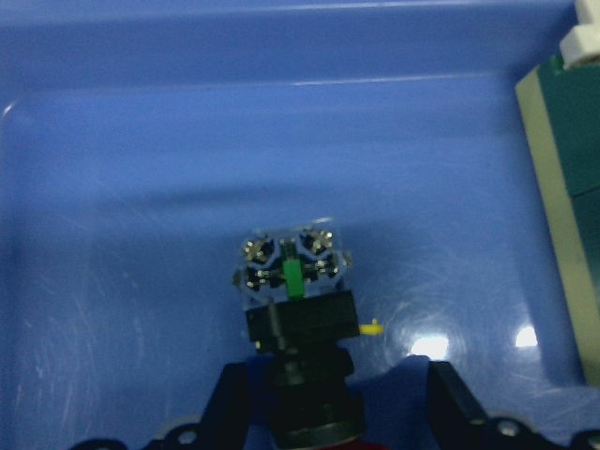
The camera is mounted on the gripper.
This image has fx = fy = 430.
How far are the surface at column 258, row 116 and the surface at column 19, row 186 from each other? It's about 9.1 centimetres.
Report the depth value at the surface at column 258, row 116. That's 17.0 centimetres.
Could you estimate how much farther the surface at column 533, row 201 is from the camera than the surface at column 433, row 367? 2.3 centimetres more distance.
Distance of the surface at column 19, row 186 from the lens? 15.8 centimetres from the camera.
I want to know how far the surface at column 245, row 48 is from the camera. Roughly 16.0 centimetres from the viewpoint.
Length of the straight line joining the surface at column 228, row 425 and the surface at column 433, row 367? Looks like 7.0 centimetres.
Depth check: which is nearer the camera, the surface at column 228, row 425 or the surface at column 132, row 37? The surface at column 228, row 425 sits closer.
